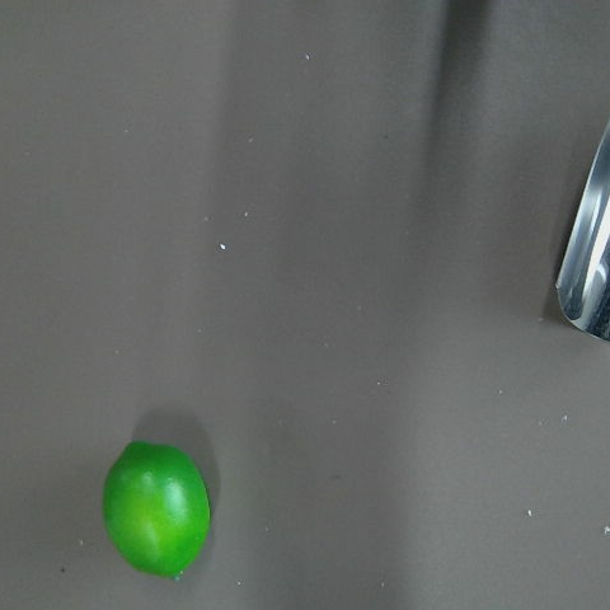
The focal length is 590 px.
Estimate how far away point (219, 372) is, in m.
0.342
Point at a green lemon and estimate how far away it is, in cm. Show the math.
Position in the image: (154, 494)
Opposite edges: (146, 570), (165, 445)
Apparent size = √((165 - 146)² + (570 - 445)²) = 126 px
Physical size ≈ 6.4 cm
Distance = focal length · physical size / apparent size = 590 · 6.4 / 126 = 30.0 cm
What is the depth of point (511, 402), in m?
0.319
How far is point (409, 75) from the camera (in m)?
0.326
